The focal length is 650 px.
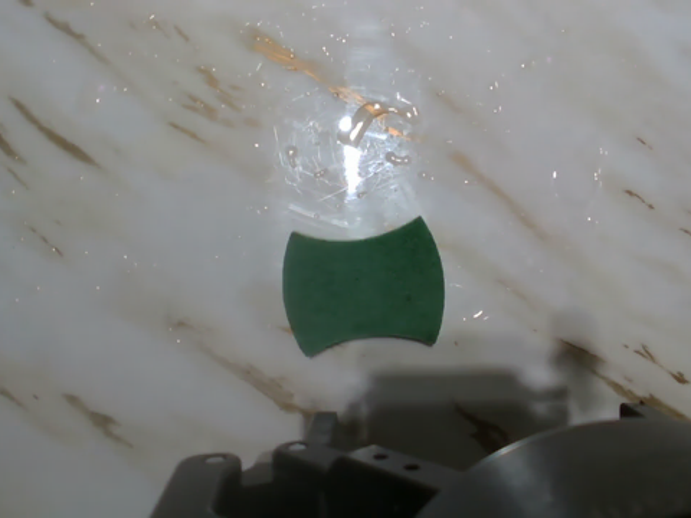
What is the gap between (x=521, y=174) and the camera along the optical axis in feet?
1.385

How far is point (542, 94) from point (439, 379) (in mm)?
197

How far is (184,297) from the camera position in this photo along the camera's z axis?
43.0cm

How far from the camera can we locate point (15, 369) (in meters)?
0.434

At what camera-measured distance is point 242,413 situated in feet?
1.412

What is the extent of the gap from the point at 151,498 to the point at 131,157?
0.736 feet

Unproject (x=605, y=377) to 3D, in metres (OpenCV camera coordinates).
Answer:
(0.170, 0.078, 0.423)

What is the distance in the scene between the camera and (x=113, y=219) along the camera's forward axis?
1.413 feet

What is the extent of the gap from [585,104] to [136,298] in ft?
1.046

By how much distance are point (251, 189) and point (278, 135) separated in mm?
39

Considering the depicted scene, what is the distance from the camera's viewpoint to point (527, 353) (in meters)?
0.424

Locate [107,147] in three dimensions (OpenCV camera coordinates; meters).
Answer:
(-0.155, -0.073, 0.430)

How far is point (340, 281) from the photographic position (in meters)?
0.427

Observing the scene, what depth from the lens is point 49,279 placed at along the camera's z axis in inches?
17.03

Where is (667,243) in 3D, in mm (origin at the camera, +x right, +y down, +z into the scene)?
(210, -10, 420)

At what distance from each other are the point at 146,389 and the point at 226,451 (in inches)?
2.63

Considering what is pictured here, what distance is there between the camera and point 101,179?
16.94 inches

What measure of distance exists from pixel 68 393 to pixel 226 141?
0.195 meters
